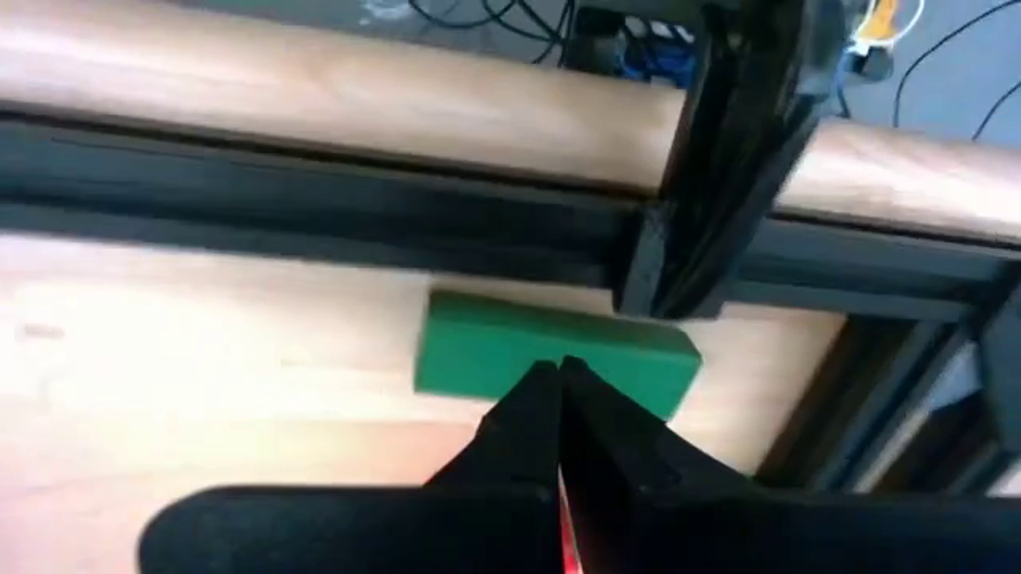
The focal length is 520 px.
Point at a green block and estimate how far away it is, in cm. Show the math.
Location: (487, 335)
Edge pixels: (423, 340), (694, 374)
Apparent size = √((694 − 423)² + (374 − 340)²) = 273 px
Physical size ≈ 7.2 cm
Depth = focal length × physical size / apparent size = 520 × 7.2 / 273 = 13.7 cm
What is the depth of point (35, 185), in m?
0.090
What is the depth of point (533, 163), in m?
0.117
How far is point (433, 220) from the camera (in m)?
0.103
